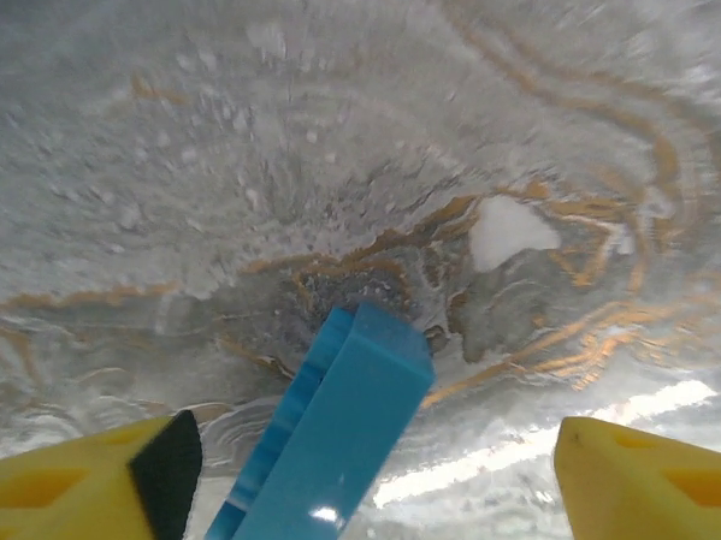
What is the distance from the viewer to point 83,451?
0.245 feet

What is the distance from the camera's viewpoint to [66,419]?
0.430 feet

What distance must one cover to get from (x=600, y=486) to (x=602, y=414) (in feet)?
0.17

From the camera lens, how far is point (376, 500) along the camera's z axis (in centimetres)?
12.8

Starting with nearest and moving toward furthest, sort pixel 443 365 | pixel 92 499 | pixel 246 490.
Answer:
pixel 92 499 → pixel 246 490 → pixel 443 365

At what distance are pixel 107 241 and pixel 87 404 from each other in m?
0.05

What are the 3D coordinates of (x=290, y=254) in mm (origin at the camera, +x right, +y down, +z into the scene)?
(-18, -4, 121)

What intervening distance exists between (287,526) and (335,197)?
75 mm

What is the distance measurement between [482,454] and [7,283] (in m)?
0.14

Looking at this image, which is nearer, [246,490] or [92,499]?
[92,499]

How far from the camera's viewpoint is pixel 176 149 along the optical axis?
119mm

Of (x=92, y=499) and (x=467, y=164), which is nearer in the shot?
(x=92, y=499)

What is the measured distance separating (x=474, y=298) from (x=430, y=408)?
3.1cm

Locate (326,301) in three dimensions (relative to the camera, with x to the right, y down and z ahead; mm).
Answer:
(-9, 8, 122)

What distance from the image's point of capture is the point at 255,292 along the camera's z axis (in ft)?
0.40

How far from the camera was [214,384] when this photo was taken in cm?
12.7

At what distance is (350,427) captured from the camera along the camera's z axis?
93 mm

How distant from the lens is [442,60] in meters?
0.11

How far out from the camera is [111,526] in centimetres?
6.6

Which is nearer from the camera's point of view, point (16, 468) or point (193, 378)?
point (16, 468)

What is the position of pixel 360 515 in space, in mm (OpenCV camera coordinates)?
(0, 67, 129)

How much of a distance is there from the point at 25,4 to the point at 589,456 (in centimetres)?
16.1

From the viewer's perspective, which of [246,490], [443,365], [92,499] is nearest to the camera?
[92,499]
